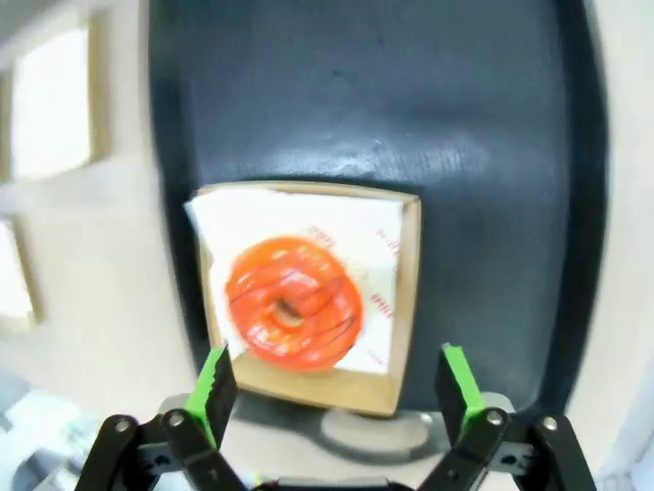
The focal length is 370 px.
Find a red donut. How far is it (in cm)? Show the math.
Location: (294, 302)
Edge pixels: (252, 247), (335, 363)
Size in pixels = √((335 − 252)² + (363 − 247)²) = 143 px
Real size ≈ 9.0 cm
Depth = focal length × real size / size in pixels = 370 × 9.0 / 143 = 23.3 cm
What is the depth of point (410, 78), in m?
0.200
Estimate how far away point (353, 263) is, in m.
0.211
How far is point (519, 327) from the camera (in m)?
0.227
